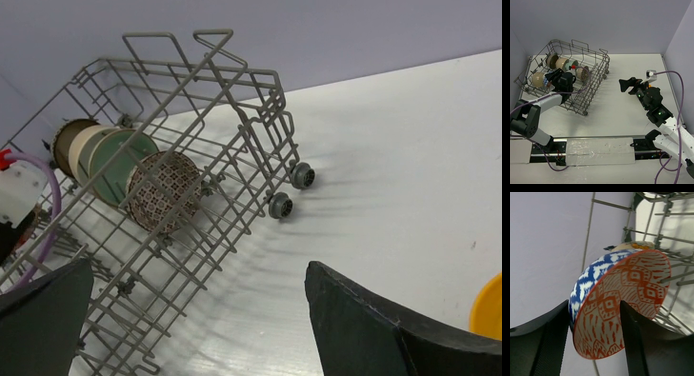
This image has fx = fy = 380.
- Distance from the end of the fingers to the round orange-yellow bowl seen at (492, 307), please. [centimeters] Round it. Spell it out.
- Twenty-six centimetres
